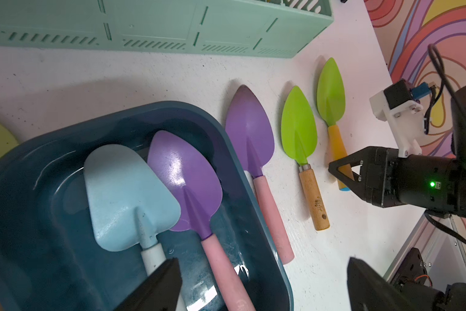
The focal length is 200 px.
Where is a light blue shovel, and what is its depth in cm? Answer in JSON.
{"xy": [134, 206], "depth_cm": 19.6}
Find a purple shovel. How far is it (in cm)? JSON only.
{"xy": [180, 166], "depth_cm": 22.1}
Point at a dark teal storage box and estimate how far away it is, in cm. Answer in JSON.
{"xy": [58, 282], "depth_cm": 15.7}
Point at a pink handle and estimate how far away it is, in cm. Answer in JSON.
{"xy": [270, 211], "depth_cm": 25.9}
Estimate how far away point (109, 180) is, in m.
0.182
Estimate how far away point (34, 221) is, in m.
0.153
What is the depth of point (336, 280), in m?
0.326
